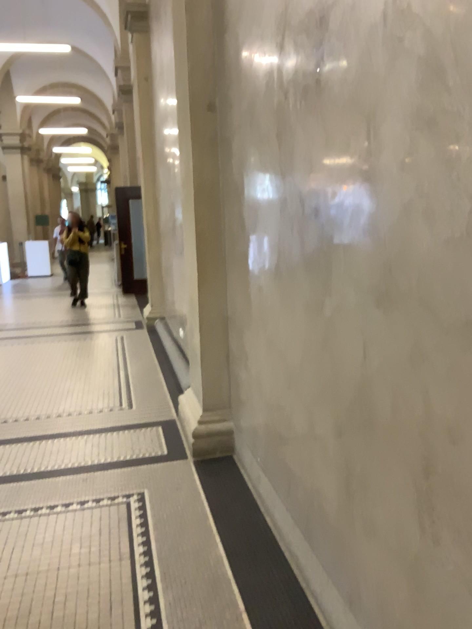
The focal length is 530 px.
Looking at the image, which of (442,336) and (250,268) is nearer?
(442,336)

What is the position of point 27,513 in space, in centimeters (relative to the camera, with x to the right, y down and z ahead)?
(-111, 106, 279)

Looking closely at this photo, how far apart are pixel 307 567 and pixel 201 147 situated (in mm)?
2393

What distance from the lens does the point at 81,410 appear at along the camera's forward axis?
4.29 metres

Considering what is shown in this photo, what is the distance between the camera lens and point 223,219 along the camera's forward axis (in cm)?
314

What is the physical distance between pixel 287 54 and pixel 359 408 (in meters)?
1.30

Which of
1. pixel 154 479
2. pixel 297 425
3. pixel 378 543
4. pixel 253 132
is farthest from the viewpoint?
pixel 154 479

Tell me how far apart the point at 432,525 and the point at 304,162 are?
1.23m

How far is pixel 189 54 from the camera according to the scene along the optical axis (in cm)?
327

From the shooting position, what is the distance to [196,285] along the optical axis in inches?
134

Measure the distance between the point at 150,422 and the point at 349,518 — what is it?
8.23 feet

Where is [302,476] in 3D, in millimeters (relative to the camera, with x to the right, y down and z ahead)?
(264, 662, 2131)

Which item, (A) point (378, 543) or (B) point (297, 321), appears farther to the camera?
(B) point (297, 321)

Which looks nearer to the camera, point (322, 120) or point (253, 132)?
point (322, 120)

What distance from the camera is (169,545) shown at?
249 cm

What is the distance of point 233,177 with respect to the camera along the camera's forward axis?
285cm

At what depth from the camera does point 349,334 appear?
1.61 metres

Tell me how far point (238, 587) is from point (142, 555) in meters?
0.50

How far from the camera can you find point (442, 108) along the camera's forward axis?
1.09m

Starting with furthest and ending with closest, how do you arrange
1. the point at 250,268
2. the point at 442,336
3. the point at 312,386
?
the point at 250,268, the point at 312,386, the point at 442,336

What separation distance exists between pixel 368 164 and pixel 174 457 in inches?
99.1

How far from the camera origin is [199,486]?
9.92ft

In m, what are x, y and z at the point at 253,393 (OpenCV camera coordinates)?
(0.09, 0.43, 2.81)
